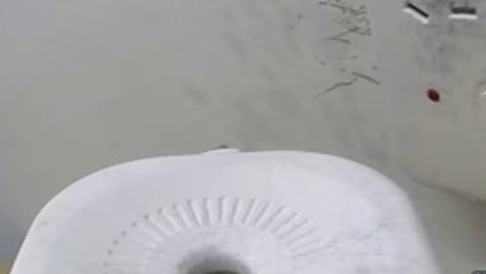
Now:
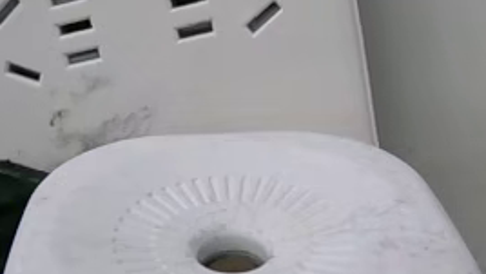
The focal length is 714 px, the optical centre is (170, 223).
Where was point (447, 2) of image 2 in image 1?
out of view
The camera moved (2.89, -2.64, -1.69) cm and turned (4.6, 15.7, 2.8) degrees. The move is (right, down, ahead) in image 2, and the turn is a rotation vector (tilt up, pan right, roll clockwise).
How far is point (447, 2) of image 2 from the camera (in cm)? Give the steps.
Same point in image 1: out of view, so can't triangulate
Depth ~ 20.1 cm
